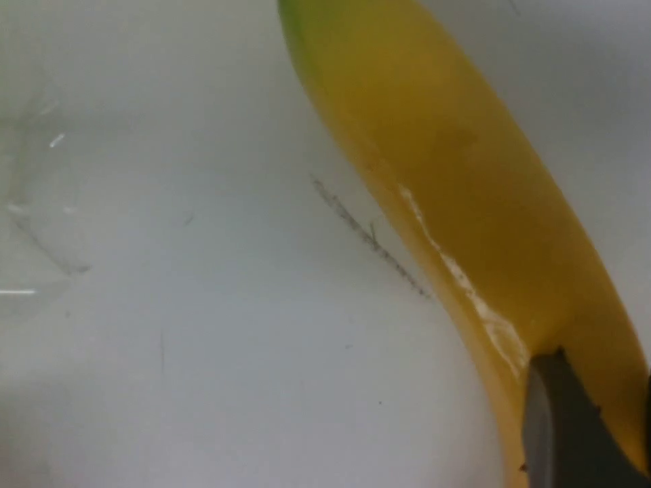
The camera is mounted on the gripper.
real distance the point at (248, 121) to the point at (22, 48):
50 mm.
lens-to-point at (30, 87) distance:
137 mm.
the point at (248, 121) z-depth:
137 mm.
